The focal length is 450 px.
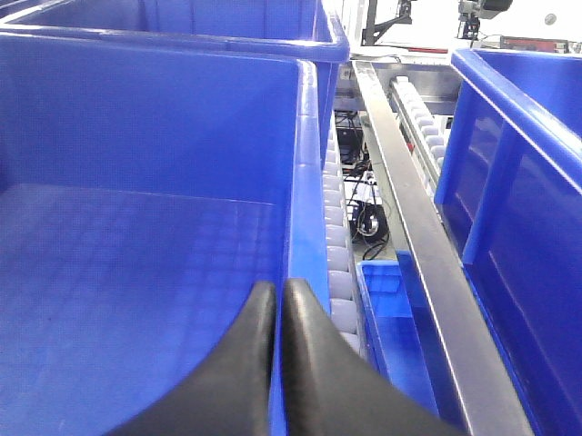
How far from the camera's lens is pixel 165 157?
1.502 feet

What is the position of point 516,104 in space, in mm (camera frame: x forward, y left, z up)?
(312, -163, 65)

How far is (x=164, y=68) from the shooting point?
407mm

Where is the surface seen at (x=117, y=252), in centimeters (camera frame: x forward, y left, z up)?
(40.6, 14.7, -4.8)

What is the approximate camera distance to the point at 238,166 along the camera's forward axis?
46.1 cm

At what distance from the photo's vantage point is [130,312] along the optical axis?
13.60 inches

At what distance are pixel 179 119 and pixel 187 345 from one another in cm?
21.6

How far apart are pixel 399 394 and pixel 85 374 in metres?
0.28

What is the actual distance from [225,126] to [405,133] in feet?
1.43

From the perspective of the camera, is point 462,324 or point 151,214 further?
point 151,214

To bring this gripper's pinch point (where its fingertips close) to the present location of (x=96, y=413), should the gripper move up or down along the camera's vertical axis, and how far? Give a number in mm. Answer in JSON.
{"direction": "down", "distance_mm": 99}

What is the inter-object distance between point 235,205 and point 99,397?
0.24 m

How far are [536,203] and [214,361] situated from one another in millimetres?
294

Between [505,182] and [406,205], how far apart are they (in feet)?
0.35

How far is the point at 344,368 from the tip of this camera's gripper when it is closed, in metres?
0.05

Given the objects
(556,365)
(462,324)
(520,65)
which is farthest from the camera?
(520,65)

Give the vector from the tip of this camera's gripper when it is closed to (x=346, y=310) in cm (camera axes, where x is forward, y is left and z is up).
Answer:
(26.6, -5.7, -6.6)

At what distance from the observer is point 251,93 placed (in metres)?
0.42

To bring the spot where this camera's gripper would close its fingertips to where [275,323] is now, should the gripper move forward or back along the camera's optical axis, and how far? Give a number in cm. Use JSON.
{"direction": "back", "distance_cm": 2.8}

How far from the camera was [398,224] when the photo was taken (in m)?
0.43

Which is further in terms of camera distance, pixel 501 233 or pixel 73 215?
pixel 73 215

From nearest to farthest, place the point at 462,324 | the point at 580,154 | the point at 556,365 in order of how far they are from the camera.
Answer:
the point at 580,154
the point at 556,365
the point at 462,324

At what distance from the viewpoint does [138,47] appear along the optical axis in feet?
1.31

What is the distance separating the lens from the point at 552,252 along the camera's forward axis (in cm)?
28.7

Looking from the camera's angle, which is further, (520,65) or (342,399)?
(520,65)

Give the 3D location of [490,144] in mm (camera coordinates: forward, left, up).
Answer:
(379, -176, 45)

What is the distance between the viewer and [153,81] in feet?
1.36
